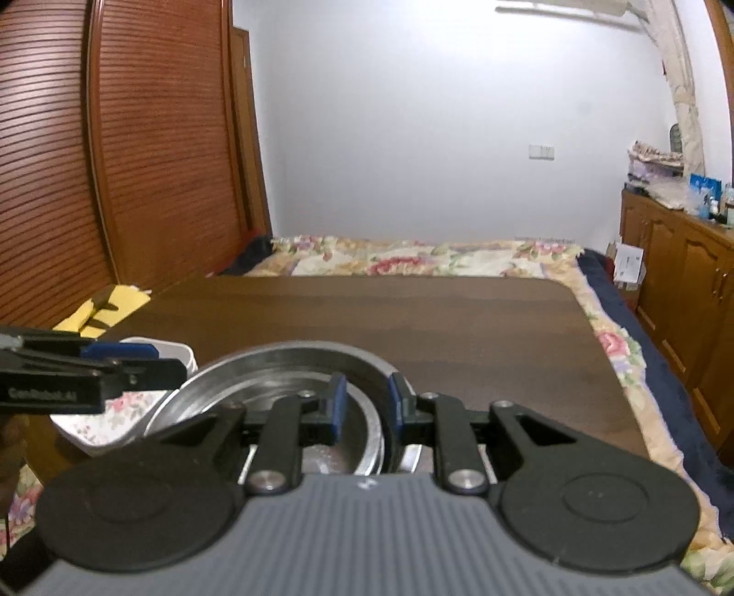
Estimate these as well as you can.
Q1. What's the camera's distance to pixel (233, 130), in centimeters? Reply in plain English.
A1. From the viewpoint of this photo, pixel (233, 130) is 122.1 centimeters away.

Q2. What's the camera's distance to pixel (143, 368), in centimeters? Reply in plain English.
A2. From the viewpoint of this photo, pixel (143, 368) is 15.7 centimeters away.

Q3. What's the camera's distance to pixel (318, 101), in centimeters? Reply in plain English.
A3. From the viewpoint of this photo, pixel (318, 101) is 192.2 centimeters away.

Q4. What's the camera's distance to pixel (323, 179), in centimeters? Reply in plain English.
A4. From the viewpoint of this photo, pixel (323, 179) is 215.3 centimeters away.

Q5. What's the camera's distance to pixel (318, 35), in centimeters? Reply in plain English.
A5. From the viewpoint of this photo, pixel (318, 35) is 170.7 centimeters away.

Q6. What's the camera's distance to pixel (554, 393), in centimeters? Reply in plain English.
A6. From the viewpoint of this photo, pixel (554, 393) is 23.6 centimeters away.

